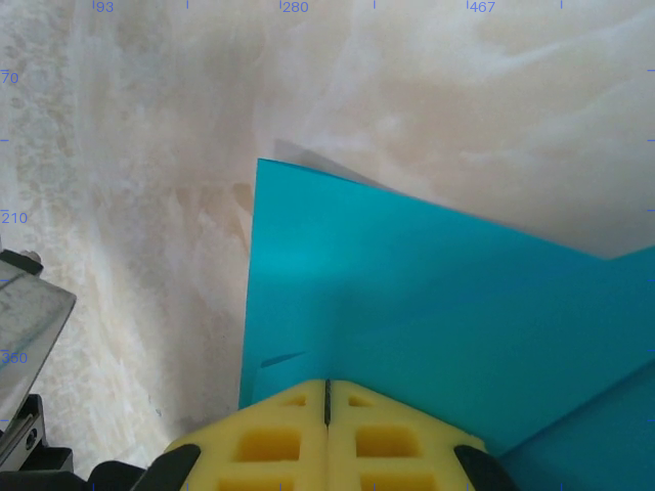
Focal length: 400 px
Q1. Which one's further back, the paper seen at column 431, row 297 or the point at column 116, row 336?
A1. It would be the point at column 116, row 336.

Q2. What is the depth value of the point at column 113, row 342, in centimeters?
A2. Somewhere near 21.4 cm.

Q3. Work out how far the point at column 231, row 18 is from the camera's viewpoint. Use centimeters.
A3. Roughly 10.8 cm.

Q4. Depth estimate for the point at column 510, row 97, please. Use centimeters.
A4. Close to 6.1 cm.

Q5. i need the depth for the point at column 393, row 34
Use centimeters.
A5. About 7.4 cm from the camera.

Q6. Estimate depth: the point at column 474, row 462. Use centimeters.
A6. I'd estimate 5.8 cm.

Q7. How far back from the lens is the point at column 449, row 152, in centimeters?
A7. It's roughly 6.9 cm from the lens.

